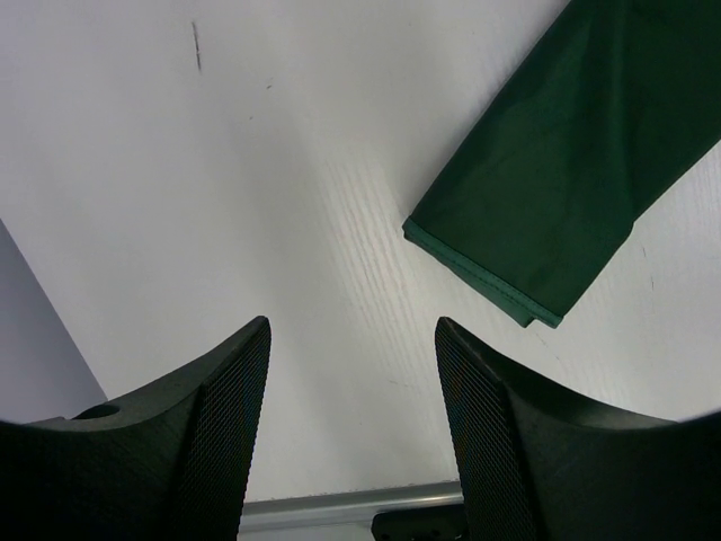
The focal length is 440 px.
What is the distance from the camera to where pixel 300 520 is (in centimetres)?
36.0

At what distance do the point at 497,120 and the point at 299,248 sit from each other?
13.6 cm

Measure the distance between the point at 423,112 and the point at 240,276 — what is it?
0.154 m

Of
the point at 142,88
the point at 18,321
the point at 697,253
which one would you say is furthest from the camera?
the point at 18,321

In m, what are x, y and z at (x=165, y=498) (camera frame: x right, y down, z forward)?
(-0.031, 0.035, 0.069)

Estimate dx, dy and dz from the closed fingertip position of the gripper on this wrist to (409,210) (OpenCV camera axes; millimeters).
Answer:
(31, -54, 105)

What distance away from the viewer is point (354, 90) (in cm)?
23.6

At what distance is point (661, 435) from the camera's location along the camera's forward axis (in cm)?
4.3

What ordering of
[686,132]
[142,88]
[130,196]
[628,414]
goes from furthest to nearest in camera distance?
[130,196]
[142,88]
[686,132]
[628,414]

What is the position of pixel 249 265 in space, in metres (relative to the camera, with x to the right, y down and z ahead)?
(-0.073, -0.005, 0.288)

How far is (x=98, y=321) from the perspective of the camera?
1.090 feet

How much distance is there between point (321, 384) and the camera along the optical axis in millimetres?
311

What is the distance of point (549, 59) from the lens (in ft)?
0.651

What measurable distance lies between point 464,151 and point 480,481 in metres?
0.165

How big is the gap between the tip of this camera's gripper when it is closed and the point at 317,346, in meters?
0.157

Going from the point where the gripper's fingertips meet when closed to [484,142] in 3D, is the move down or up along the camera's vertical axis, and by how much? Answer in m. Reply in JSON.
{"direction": "up", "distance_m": 0.082}

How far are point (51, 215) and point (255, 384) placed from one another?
270 mm

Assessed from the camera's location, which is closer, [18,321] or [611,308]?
[611,308]

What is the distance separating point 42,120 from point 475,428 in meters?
0.322

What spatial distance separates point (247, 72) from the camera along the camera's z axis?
244 millimetres

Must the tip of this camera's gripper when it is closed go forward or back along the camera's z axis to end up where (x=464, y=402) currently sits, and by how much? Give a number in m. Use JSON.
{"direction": "back", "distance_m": 0.036}

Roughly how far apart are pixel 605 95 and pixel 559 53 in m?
0.028

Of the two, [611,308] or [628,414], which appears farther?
[611,308]

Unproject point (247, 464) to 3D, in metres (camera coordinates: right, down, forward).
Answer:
(-0.030, 0.051, 0.117)

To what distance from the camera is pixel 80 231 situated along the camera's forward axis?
30.6 cm

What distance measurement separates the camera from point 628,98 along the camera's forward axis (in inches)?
7.74

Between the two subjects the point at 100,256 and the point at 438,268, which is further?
the point at 100,256
